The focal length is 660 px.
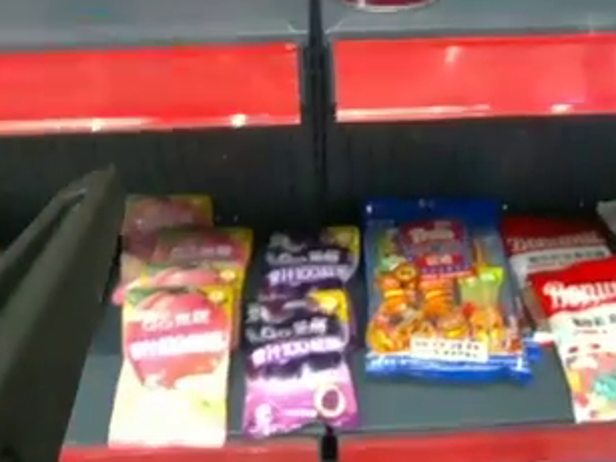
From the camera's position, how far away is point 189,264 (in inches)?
29.11

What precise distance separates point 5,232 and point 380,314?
486 millimetres

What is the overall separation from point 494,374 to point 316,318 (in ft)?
0.620

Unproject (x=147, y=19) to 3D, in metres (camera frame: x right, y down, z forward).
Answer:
(-0.081, -0.108, 0.333)

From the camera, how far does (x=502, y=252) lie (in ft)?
2.344

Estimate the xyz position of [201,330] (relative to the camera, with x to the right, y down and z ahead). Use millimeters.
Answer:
(-105, 100, 659)

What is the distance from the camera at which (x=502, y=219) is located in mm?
788

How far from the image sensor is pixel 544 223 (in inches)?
30.76

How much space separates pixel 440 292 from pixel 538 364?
120mm

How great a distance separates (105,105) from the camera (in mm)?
330

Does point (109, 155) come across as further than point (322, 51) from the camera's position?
Yes

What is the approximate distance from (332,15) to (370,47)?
34mm

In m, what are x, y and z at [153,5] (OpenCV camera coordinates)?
(-0.081, -0.120, 0.347)

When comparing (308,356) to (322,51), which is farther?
(308,356)

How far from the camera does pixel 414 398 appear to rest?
2.049 ft

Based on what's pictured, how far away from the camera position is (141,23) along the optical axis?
32.9cm

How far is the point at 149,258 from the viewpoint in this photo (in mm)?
759

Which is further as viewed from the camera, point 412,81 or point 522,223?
point 522,223

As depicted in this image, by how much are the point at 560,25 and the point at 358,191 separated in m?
0.477

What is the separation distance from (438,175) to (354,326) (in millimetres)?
214

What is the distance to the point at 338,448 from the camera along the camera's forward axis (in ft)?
1.996
